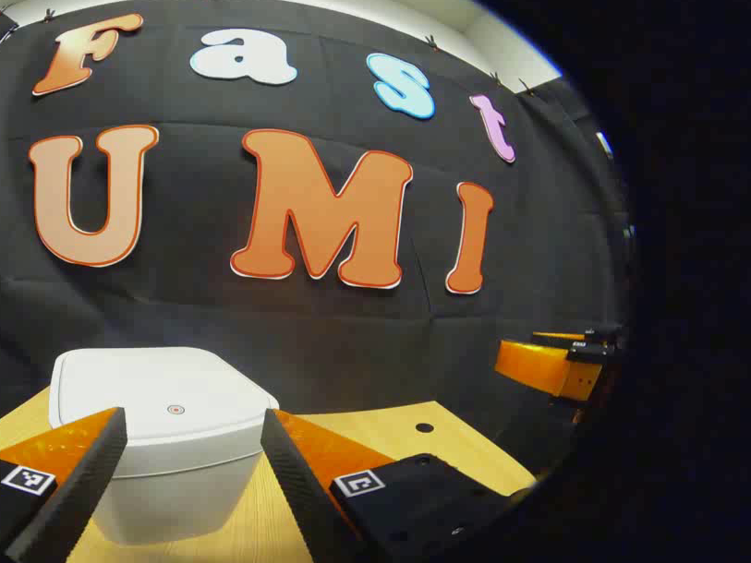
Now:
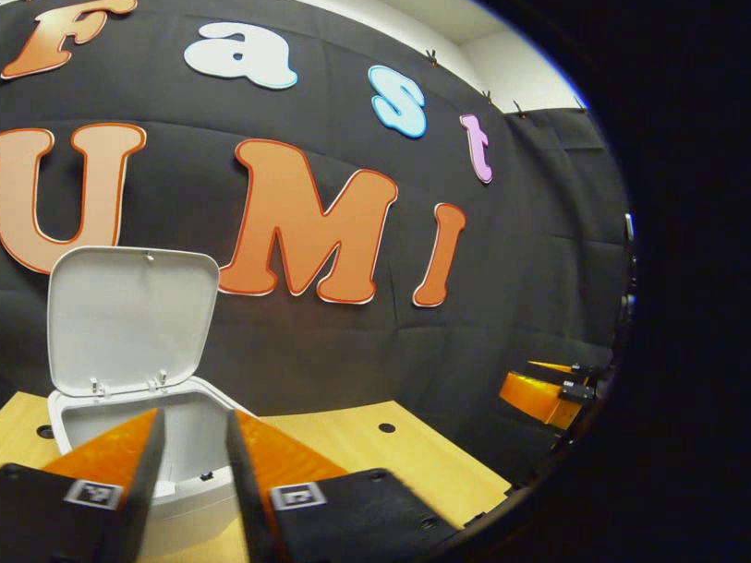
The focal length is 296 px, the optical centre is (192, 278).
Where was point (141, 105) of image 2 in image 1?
[156, 109]
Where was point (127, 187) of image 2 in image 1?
[145, 181]
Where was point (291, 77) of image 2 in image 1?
[291, 73]
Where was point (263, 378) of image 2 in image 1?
[293, 374]
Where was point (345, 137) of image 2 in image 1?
[350, 123]
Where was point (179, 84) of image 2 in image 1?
[188, 87]
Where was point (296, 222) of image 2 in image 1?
[309, 205]
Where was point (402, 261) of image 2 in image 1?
[428, 244]
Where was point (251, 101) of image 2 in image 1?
[256, 98]
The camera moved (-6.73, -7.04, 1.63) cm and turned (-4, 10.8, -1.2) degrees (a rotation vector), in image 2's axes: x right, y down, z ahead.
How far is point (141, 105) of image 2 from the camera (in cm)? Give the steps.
Same point in image 1: (156, 109)
Lens distortion: too large to triangulate
Estimated depth ≈ 44.7 cm
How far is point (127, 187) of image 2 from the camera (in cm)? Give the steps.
Same point in image 1: (145, 181)
Lens distortion: too large to triangulate
Estimated depth ≈ 48.1 cm
